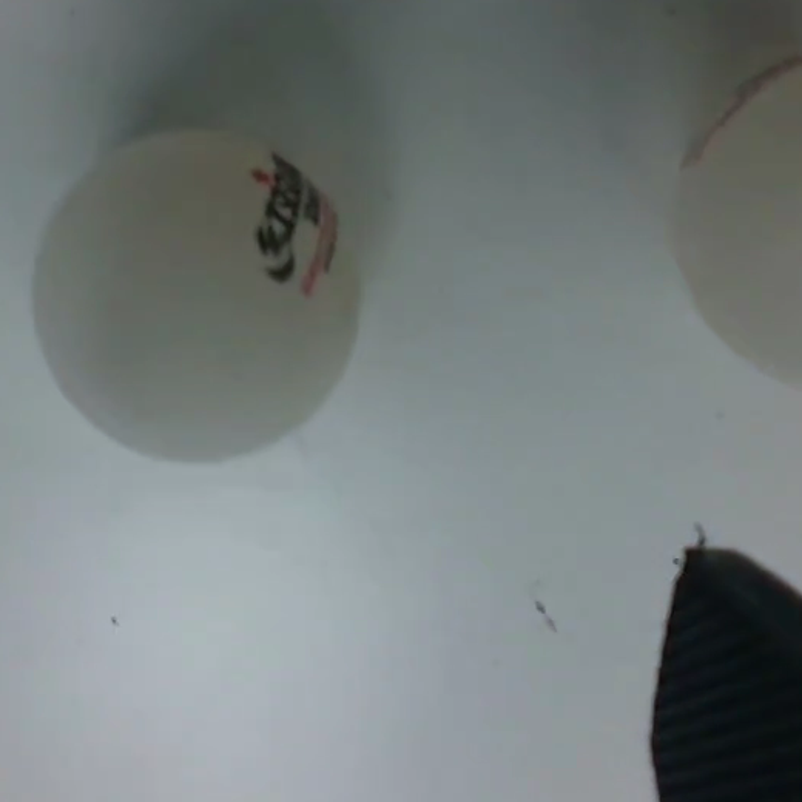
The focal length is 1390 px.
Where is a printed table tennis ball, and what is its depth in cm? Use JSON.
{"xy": [198, 284], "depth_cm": 15.9}
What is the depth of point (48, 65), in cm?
19.0
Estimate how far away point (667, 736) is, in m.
0.115
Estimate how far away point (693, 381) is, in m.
0.187
